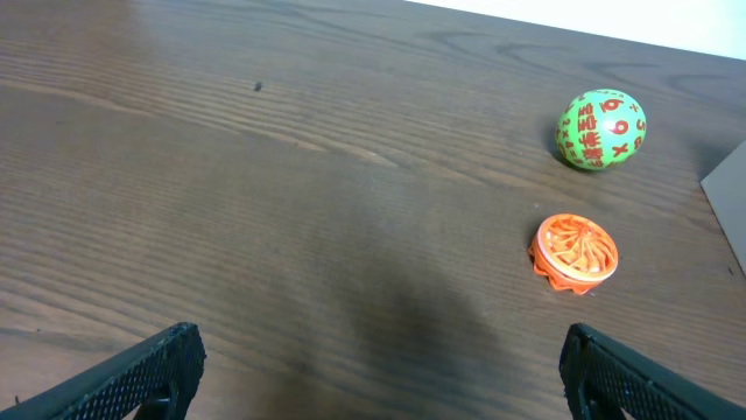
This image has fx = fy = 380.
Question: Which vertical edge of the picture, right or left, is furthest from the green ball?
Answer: left

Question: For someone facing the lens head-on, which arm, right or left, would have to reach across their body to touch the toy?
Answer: right

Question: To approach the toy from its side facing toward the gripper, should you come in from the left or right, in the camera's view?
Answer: left

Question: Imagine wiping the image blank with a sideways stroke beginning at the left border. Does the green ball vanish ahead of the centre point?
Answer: no

